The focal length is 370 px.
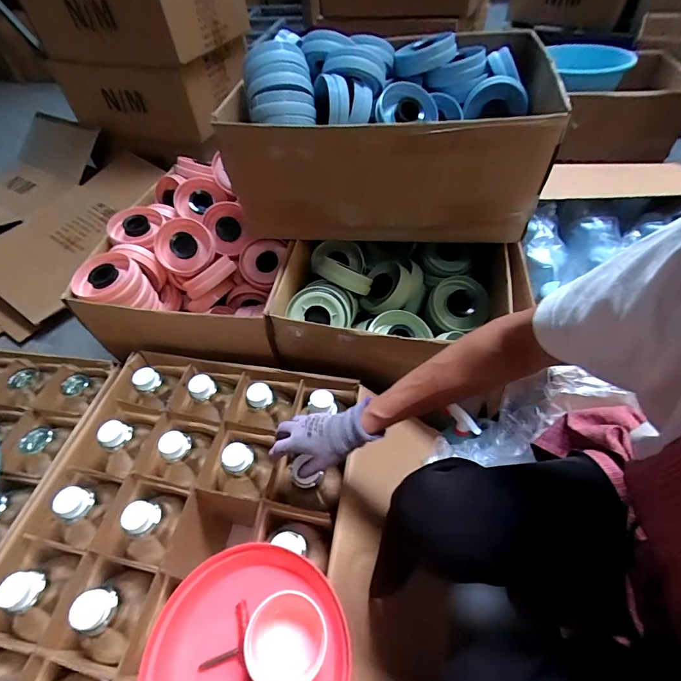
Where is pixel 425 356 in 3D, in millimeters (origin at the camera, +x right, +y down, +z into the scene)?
(152, 29, 665)

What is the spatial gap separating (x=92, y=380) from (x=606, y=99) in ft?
5.53

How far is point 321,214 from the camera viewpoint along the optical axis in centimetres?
82.3

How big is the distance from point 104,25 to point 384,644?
195.6 centimetres

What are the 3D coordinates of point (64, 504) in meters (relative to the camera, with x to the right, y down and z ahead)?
(-0.436, 0.259, 0.585)

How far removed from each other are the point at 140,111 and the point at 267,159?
4.052 ft

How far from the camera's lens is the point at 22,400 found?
779 millimetres

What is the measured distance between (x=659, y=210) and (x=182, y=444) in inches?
45.75

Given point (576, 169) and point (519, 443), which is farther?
point (576, 169)

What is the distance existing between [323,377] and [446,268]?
1.427 ft

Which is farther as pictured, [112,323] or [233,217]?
[233,217]

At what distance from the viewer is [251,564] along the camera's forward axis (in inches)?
19.53

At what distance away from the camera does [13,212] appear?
4.724 ft

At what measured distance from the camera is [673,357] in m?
0.23

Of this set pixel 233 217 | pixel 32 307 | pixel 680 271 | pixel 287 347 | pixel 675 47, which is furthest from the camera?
pixel 675 47

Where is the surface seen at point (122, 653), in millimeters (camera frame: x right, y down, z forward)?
(-309, 443, 525)

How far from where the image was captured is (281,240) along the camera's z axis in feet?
2.93

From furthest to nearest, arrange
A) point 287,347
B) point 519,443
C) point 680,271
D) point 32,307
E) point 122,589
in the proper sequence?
point 32,307
point 287,347
point 519,443
point 122,589
point 680,271

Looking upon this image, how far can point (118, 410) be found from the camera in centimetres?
74.2

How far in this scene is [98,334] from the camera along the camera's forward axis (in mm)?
838

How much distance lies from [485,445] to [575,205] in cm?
62.2

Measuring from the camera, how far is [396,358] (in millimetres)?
687

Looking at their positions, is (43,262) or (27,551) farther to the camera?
(43,262)
